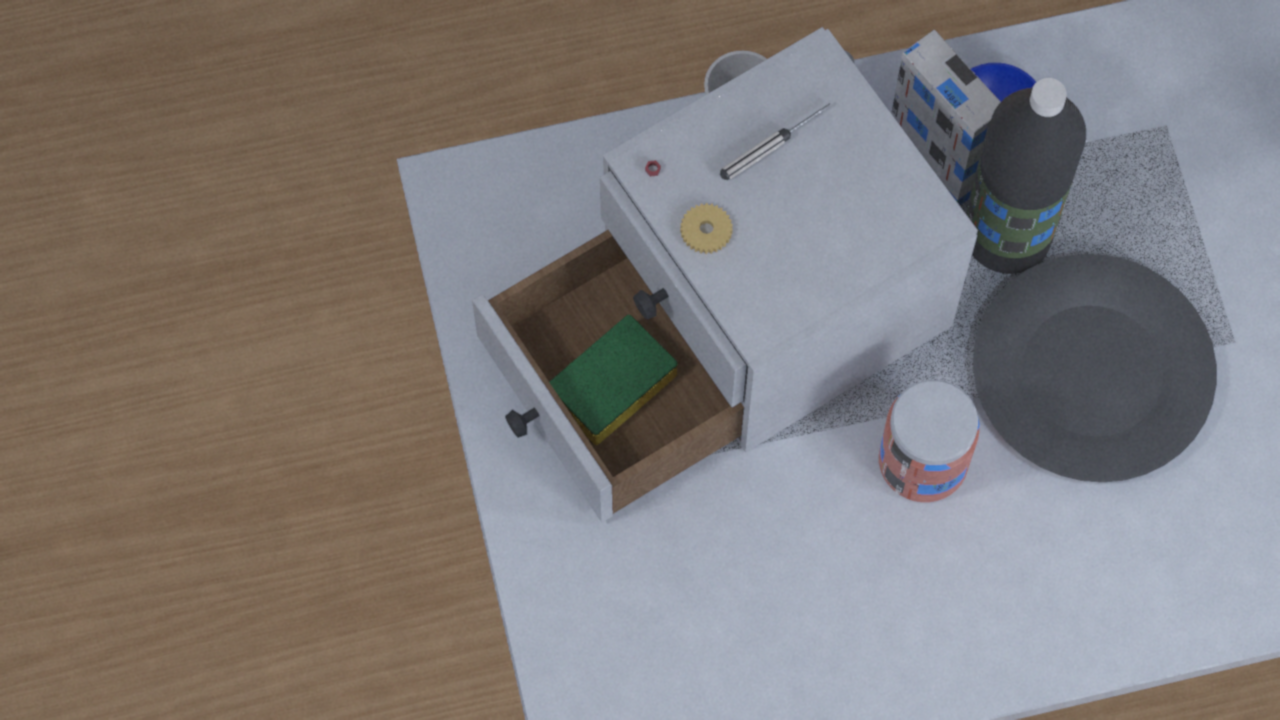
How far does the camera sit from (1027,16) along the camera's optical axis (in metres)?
3.804

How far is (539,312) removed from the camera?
9.244 ft

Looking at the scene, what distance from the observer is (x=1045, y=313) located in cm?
282.2

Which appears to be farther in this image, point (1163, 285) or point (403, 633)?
point (403, 633)

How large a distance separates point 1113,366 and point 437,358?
109.2cm

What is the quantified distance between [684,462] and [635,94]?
1.114 metres

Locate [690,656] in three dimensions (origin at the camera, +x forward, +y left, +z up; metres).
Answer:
(2.709, -0.047, -0.275)

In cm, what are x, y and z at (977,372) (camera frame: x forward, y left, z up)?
(279.2, -32.3, -1.2)

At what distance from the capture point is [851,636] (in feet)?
8.910

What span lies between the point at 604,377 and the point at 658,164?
23.5 centimetres

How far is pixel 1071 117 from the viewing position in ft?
8.555

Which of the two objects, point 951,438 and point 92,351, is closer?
point 951,438

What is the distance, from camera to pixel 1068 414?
2788 millimetres

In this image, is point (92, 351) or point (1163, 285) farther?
point (92, 351)

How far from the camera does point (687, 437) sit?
2.692 m

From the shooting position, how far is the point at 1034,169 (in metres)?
2.621

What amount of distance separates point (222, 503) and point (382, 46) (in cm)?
64.6
